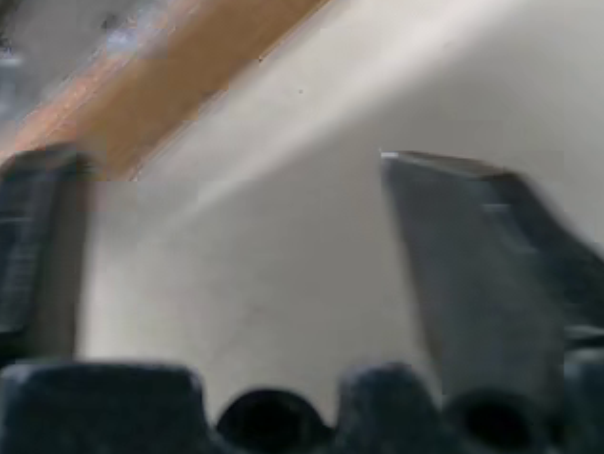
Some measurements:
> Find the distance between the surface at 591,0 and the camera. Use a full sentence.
The distance from the camera to the surface at 591,0 comes out to 27.8cm.
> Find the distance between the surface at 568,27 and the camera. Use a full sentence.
The distance from the camera to the surface at 568,27 comes out to 27.3cm.
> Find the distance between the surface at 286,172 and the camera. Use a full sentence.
The distance from the camera to the surface at 286,172 comes out to 27.3cm.
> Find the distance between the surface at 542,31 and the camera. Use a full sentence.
The distance from the camera to the surface at 542,31 comes out to 27.7cm.
